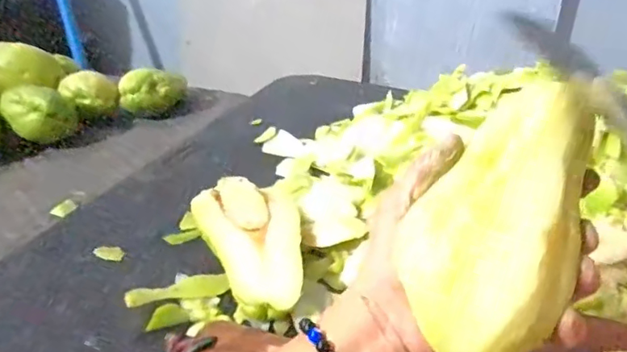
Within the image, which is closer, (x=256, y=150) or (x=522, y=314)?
(x=522, y=314)

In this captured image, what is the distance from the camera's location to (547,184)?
0.882 ft

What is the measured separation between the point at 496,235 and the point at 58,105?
2.301ft

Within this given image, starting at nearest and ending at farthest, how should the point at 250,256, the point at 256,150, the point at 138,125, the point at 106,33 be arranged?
the point at 250,256 → the point at 256,150 → the point at 138,125 → the point at 106,33

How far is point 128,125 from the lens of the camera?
0.84 meters

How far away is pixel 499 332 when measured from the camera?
0.25 m

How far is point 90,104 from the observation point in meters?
0.82

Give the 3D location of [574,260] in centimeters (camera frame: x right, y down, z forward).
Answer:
(13.2, 4.3, 27.0)

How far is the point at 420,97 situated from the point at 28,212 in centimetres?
47.6

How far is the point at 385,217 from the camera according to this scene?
29.9cm

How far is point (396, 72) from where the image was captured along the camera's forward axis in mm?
1652

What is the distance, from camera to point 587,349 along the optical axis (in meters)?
0.37

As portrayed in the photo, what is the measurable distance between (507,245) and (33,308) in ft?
1.44

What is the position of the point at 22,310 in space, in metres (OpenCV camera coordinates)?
(-0.266, 0.123, 0.494)

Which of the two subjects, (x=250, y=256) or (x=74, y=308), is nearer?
(x=250, y=256)

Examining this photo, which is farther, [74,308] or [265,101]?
[265,101]

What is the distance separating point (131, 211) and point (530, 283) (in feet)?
1.52

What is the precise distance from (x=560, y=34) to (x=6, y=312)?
4.767 ft

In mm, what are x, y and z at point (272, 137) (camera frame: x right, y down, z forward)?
(-56, -53, 738)

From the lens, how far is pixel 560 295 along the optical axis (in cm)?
25.9

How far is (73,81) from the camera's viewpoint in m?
0.83

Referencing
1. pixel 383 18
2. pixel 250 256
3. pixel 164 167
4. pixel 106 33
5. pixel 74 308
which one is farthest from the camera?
pixel 106 33
